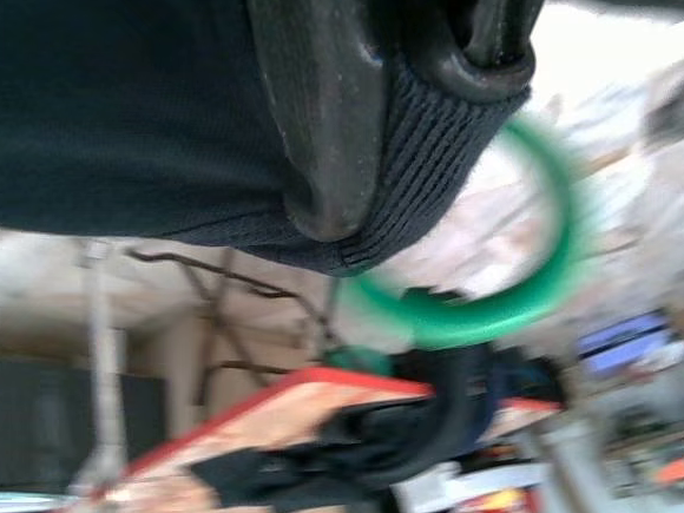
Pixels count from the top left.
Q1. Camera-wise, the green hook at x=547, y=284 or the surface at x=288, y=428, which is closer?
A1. the green hook at x=547, y=284

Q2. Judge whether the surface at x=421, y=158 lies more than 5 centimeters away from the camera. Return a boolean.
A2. true

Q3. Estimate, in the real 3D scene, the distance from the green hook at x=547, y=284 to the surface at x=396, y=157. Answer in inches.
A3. ~1.4 inches

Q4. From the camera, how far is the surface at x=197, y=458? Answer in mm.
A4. ~660 millimeters

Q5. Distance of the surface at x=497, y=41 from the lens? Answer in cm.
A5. ~7.1 centimeters

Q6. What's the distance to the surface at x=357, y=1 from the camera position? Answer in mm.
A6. ~63 millimeters

